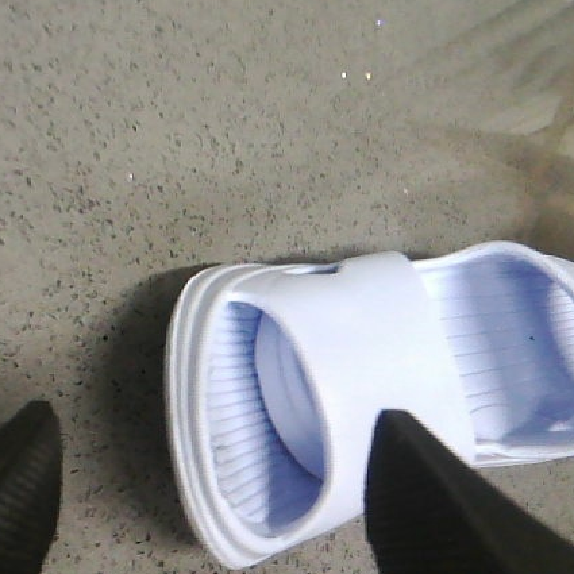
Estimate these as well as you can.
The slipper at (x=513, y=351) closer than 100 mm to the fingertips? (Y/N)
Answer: N
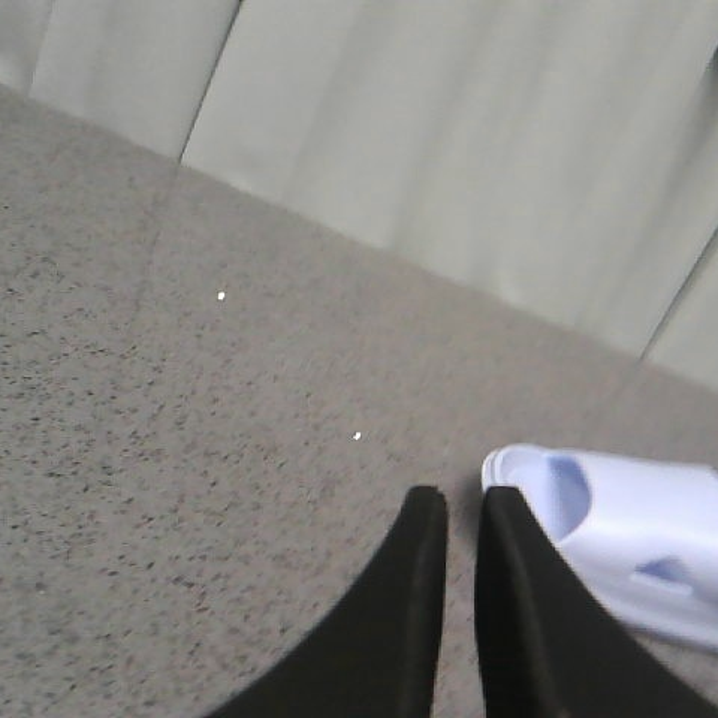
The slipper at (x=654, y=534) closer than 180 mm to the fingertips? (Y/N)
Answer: N
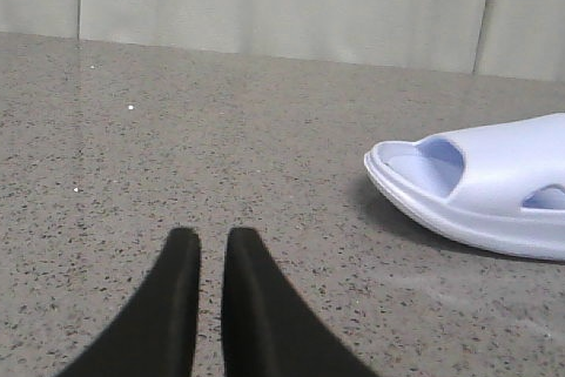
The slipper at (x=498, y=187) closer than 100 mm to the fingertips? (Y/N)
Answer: N
